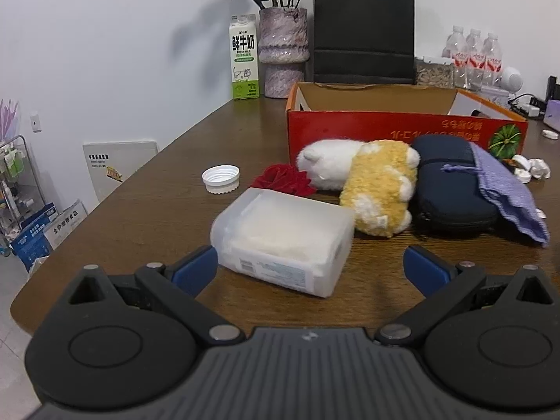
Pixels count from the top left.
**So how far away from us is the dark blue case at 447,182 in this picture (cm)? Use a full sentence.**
The range from the camera to the dark blue case at 447,182 is 23 centimetres.

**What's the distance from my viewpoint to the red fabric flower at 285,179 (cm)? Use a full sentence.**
The depth of the red fabric flower at 285,179 is 25 centimetres.

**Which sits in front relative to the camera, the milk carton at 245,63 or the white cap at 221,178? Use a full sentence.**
For the milk carton at 245,63 versus the white cap at 221,178, closer to the camera is the white cap.

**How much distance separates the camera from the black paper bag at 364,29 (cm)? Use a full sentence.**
Relative to the camera, the black paper bag at 364,29 sits at a depth of 66 centimetres.

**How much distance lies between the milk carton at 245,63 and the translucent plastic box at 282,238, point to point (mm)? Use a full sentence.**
The vector from the milk carton at 245,63 to the translucent plastic box at 282,238 has a length of 664 millimetres.

